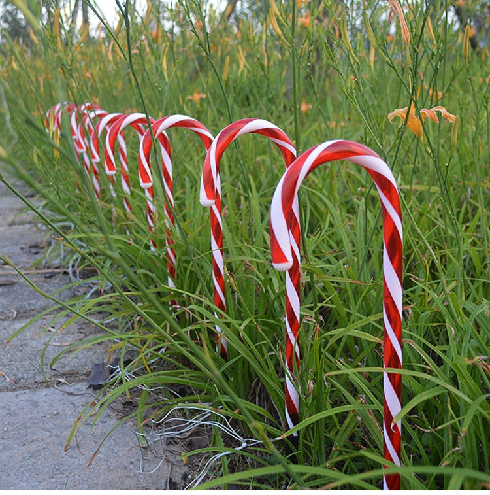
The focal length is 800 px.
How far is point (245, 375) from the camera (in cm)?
127.6
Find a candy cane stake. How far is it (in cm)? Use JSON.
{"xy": [388, 265], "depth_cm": 97.4}
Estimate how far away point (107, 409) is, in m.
1.33
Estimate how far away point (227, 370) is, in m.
1.28
